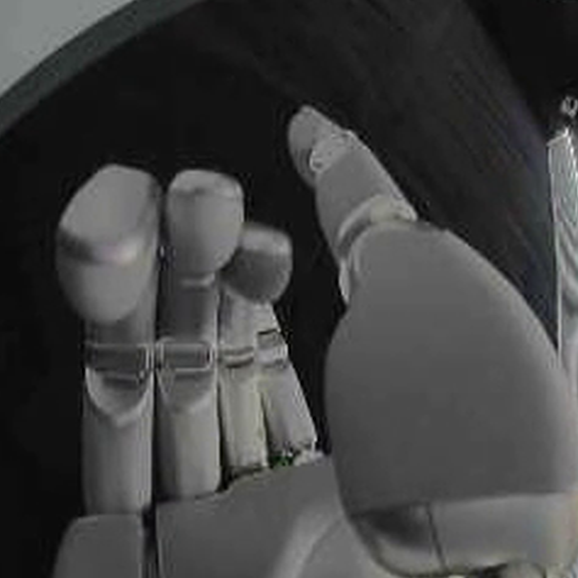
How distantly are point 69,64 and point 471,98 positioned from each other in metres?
1.831

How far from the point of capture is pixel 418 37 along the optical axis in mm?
1308

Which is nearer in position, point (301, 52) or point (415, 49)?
point (301, 52)

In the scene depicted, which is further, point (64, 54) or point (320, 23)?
point (320, 23)

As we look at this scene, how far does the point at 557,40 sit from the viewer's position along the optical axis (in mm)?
1650

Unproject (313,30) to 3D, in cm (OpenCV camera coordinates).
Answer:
(7.0, -69.7, 97.0)

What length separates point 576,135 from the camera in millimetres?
1830

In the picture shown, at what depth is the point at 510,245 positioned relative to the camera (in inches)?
53.10

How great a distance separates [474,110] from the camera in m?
1.440

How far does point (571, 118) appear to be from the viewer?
192.7cm

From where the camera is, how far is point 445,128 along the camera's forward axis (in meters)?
1.248

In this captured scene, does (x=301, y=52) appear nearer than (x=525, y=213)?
Yes

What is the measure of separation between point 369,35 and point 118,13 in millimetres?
1198

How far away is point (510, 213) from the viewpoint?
142.1 cm

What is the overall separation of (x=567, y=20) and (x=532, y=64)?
1.385 feet

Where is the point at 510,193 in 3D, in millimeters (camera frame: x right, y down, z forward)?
(1174, -401, 1461)

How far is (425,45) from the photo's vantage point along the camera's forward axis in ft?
4.361

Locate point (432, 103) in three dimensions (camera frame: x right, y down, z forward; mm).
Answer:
(616, -646, 1243)

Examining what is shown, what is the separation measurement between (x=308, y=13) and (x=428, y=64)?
673 mm

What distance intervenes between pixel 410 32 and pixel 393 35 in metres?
0.160

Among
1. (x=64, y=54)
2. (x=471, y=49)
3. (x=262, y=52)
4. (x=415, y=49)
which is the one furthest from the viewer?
(x=471, y=49)

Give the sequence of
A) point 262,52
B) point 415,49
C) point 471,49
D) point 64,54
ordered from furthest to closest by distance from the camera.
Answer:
1. point 471,49
2. point 415,49
3. point 262,52
4. point 64,54

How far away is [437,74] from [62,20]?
1.601 meters
